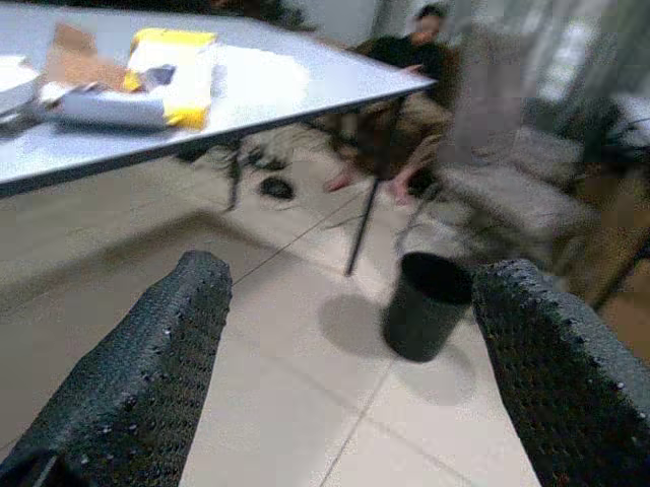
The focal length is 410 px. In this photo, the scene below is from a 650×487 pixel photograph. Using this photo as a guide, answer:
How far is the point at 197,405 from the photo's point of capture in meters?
0.079

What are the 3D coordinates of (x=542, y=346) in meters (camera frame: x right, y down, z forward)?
(0.039, 0.019, 0.074)

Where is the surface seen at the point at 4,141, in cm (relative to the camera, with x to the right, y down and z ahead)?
(-30.1, -9.2, 38.1)

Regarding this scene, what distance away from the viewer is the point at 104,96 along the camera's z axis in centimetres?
40.3

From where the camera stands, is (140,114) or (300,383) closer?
(140,114)

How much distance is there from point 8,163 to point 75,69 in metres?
0.231

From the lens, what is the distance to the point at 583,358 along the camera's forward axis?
0.213ft

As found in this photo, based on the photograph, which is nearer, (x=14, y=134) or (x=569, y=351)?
(x=569, y=351)

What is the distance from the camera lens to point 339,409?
0.956 m

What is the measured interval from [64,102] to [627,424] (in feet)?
1.572

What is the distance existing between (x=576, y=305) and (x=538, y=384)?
0.016 meters

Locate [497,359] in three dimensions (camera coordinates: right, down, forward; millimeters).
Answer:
(38, 27, 91)

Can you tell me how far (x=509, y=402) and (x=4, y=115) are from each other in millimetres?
489

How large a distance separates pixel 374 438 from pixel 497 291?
0.935 meters

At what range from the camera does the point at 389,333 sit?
1.114 metres

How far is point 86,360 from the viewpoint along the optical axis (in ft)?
0.207

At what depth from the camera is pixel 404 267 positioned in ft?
3.750

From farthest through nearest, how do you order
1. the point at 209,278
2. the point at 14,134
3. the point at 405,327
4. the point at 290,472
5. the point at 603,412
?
the point at 405,327
the point at 290,472
the point at 14,134
the point at 209,278
the point at 603,412

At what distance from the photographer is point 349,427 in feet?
3.036

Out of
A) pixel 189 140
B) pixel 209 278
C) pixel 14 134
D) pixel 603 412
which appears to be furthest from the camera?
pixel 189 140

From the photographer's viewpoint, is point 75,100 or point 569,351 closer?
point 569,351

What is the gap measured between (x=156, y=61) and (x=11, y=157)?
0.805 feet

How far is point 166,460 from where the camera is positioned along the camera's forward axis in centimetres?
6.6
